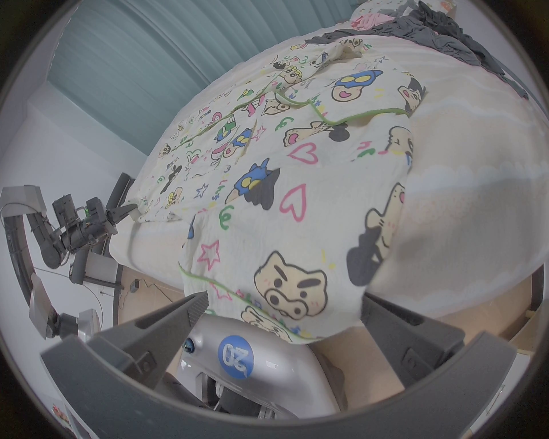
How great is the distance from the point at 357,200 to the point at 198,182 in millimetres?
187

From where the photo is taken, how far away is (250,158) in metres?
0.143

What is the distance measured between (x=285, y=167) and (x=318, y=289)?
3.63 inches

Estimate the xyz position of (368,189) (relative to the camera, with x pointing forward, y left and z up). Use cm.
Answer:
(7.9, -5.6, 1.8)

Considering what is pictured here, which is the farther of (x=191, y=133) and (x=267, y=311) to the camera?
(x=191, y=133)

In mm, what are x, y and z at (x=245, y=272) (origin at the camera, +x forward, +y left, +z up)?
(105, 21, -39)

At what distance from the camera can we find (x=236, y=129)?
7.80 inches

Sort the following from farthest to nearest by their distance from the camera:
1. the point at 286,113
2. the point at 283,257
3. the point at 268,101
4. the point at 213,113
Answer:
the point at 213,113 → the point at 268,101 → the point at 286,113 → the point at 283,257

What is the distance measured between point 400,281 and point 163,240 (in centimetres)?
26.1

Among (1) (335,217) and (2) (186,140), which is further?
(2) (186,140)

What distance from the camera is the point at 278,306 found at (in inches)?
3.66

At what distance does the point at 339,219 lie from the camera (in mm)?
83

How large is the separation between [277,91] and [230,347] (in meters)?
0.482

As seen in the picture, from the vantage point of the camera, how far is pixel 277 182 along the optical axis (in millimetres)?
113

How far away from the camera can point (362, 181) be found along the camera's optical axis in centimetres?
8.2

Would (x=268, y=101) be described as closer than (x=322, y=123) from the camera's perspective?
No

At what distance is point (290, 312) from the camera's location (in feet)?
0.295

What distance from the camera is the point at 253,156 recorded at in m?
0.142

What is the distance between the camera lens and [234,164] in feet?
0.509

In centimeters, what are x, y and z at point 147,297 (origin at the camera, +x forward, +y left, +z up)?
(90.4, 104.9, -64.8)

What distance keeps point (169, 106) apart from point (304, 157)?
2.100 m

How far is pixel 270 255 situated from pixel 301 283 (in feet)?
0.089

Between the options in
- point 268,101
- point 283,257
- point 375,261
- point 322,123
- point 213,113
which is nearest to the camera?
point 375,261
